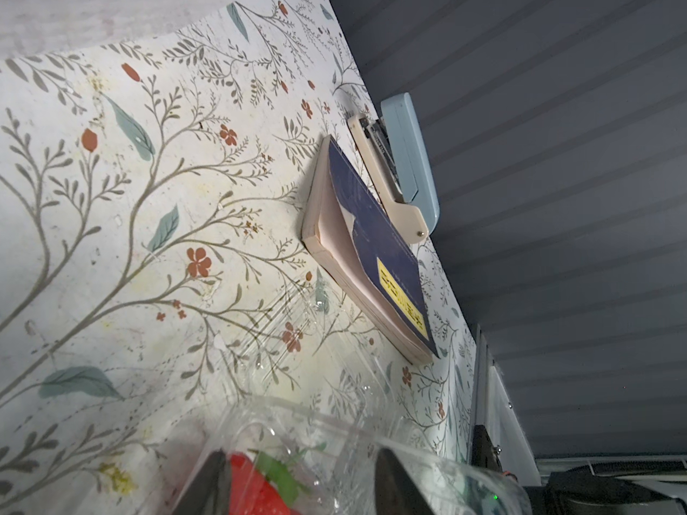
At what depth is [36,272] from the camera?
11.3 centimetres

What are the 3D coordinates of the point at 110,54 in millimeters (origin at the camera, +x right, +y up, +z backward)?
(-114, 93, -165)

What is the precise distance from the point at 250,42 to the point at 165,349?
0.238 metres

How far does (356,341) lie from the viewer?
284 millimetres

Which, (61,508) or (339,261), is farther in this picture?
(339,261)

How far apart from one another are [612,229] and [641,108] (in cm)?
14.4

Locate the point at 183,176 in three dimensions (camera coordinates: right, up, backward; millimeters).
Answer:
(-85, 40, -183)

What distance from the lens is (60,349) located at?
11.3 centimetres

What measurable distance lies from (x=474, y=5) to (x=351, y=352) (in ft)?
1.559

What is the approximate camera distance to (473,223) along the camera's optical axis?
0.606 m

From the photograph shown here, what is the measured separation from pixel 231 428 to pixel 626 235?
584mm

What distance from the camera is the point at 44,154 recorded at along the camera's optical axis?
0.412 ft

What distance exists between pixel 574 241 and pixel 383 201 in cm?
32.0

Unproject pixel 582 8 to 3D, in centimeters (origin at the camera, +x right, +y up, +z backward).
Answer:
(28.1, 27.9, -47.8)

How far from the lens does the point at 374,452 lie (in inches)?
9.29

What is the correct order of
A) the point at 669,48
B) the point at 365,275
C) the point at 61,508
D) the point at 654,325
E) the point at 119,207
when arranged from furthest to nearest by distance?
the point at 654,325, the point at 669,48, the point at 365,275, the point at 119,207, the point at 61,508

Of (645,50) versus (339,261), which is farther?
(645,50)

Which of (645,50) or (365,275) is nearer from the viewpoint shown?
(365,275)

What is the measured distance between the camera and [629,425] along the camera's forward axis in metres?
0.640

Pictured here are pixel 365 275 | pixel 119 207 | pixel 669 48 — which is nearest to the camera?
pixel 119 207

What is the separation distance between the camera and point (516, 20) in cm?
50.2

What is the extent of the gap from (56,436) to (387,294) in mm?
242

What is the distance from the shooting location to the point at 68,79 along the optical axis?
142 mm
